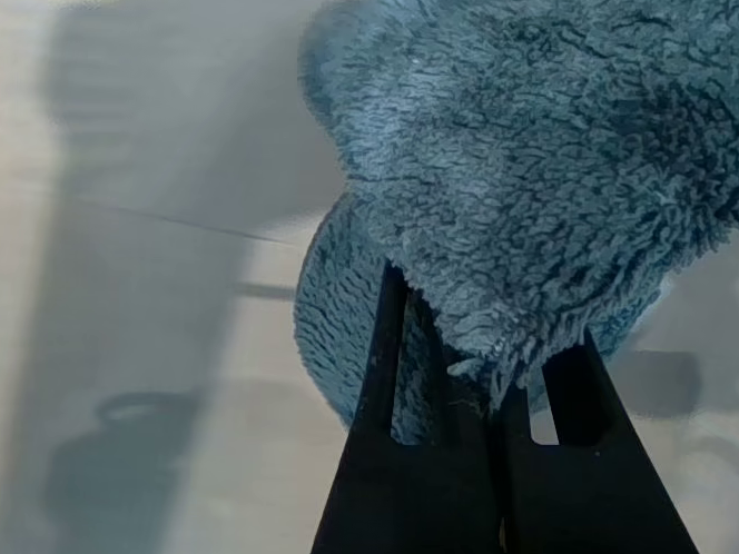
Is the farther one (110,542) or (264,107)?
(110,542)

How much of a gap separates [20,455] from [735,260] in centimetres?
34.3

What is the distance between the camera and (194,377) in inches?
13.24

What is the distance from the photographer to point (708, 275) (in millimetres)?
274

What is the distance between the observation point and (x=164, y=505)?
365 millimetres

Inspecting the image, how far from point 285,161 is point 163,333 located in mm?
101

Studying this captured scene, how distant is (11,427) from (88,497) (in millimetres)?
51

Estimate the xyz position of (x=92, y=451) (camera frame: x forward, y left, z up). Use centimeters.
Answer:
(36.2, 13.4, -8.5)

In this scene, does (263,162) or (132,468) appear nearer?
(263,162)

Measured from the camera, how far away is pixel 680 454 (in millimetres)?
307

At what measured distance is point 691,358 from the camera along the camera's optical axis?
28.8cm

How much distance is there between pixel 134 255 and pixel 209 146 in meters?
0.062

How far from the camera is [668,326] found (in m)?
0.285

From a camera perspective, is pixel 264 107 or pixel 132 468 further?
pixel 132 468

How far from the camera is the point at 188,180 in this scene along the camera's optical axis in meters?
0.303

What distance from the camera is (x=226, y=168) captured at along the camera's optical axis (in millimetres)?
298

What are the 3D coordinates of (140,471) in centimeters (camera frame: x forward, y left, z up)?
(36.1, 11.1, -9.5)

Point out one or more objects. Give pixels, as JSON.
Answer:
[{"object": "small dark grey fuzzy cloth", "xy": [570, 150]}]
